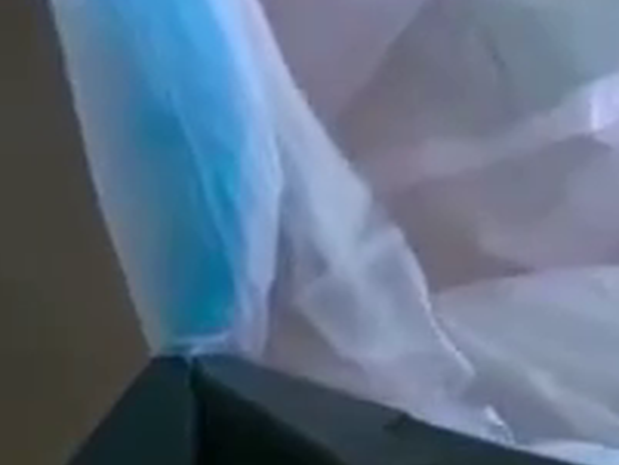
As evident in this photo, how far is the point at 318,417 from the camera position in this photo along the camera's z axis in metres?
0.083

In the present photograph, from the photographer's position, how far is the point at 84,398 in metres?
0.148

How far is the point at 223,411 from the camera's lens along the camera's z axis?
9.2 centimetres

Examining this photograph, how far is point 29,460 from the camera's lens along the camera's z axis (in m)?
0.162

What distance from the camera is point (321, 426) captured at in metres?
0.079
